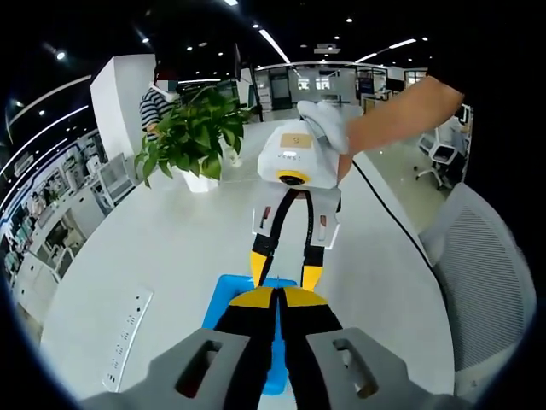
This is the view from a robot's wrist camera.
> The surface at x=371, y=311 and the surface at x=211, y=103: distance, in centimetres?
About 64 cm.
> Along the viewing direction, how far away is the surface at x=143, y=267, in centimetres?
About 34 cm.
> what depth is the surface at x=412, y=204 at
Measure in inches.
About 59 in.
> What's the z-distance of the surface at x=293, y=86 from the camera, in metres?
About 4.88 m.
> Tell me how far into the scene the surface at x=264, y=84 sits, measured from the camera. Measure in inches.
About 194 in.
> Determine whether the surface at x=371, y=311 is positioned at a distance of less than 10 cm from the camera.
No.
